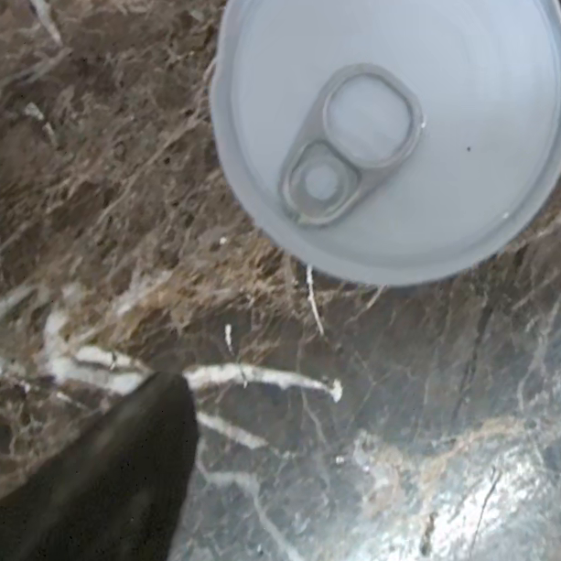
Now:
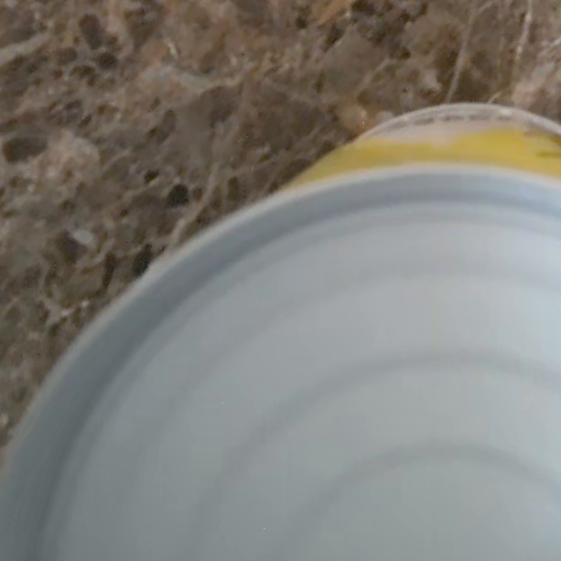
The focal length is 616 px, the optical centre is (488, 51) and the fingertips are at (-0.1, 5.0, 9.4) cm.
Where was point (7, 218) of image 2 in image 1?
out of view
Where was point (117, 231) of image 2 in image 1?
[217, 13]
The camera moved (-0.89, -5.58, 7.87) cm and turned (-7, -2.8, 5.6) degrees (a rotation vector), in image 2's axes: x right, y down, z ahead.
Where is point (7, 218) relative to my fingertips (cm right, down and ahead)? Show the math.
In image 1: out of view, so can't triangulate
Estimated depth ~ 10.9 cm
Right of the camera ~ -8.5 cm
Down from the camera ~ 2.8 cm
From the fingertips = (right, down, depth) - fingertips = (-8.5, 2.8, 10.9) - (-0.1, 5.0, 9.4) = (-8.4, -2.2, 1.5) cm
Between the fingers? no
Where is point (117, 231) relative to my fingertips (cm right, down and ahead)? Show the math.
In image 1: (217, 13)
Lens distortion: small
Corrected for the turn = (217, 13) rotated by (7, 2.8, -5.6) degrees = (243, -37)
Parallax in y = -37 - 231 = -268 px
Pixels from centre = -37 - 51 = -88 px
Depth = (focal length * move down - pixels from centre * move ahead) / parallax = (616 * (-5.58) - (-88) * 7.87) / (-268) = (-3437.28 - (-692.56)) / (-268) = -2744.72 / (-268) = 10.2 cm
Right of the camera ~ -6.1 cm
Down from the camera ~ 2.8 cm
From the fingertips = (right, down, depth) - fingertips = (-6.1, 2.8, 10.2) - (-0.1, 5.0, 9.4) = (-6.0, -2.2, 0.8) cm
Between the fingers? no
